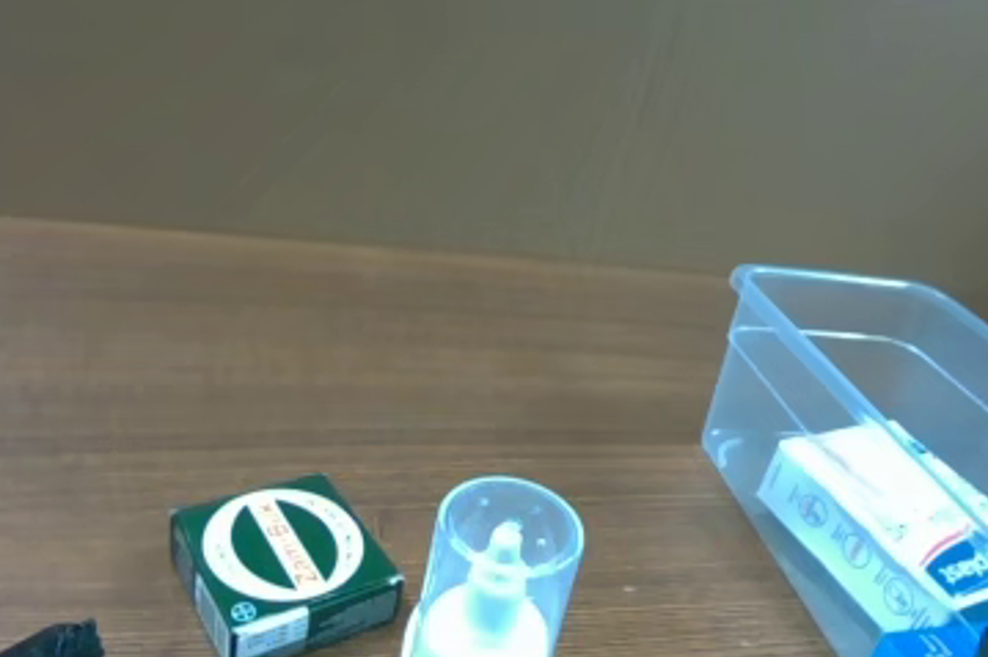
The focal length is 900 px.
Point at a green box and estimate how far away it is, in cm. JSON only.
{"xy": [293, 581], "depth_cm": 30.8}
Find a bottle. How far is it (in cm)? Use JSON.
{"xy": [505, 548], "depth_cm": 17.7}
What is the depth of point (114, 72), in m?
0.522
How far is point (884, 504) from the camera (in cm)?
34.1
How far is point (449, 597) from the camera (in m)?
0.179
